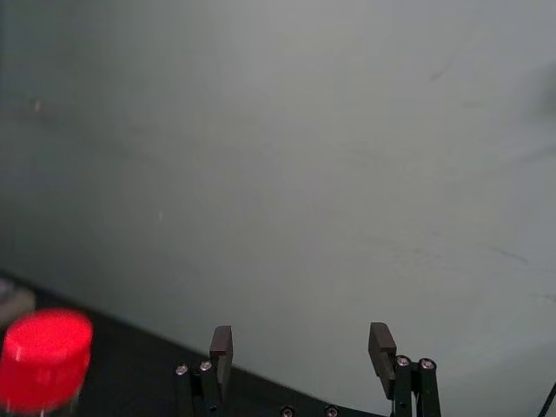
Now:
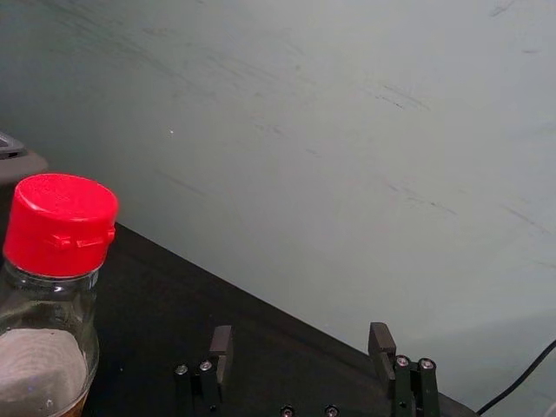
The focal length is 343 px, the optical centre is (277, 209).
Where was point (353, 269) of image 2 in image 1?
[352, 326]
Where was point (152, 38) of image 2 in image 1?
[136, 135]
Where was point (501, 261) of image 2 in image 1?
[495, 298]
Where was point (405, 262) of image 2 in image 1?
[402, 312]
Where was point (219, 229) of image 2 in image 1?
[216, 303]
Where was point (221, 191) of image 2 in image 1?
[213, 265]
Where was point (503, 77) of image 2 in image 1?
[454, 129]
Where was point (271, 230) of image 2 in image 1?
[267, 297]
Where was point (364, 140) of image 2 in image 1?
[341, 200]
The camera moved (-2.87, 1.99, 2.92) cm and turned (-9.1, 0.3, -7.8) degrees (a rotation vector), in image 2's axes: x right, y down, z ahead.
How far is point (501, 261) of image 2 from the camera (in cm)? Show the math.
In image 1: (495, 298)
Lens distortion: small
Without the rotation = (495, 298) rotated by (9.1, -0.3, 7.8) degrees = (475, 269)
Disparity in x = 475 - 501 = -26 px
Pixels from centre = 475 - 277 = 198 px
Depth = (focal length * move right - pixels from centre * move ahead) / disparity = (343 * (-2.87) - 198 * 2.92) / (-26) = (-984.41 - 578.16) / (-26) = -1562.57 / (-26) = 60.1 cm
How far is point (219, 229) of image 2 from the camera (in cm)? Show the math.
In image 1: (216, 303)
Lens distortion: small
Without the rotation = (216, 303) rotated by (9.1, -0.3, 7.8) degrees = (208, 238)
Disparity in x = 208 - 219 = -11 px
Pixels from centre = 208 - 277 = -69 px
Depth = (focal length * move right - pixels from centre * move ahead) / disparity = (343 * (-2.87) - (-69) * 2.92) / (-11) = (-984.41 - (-201.48)) / (-11) = -782.93 / (-11) = 71.2 cm
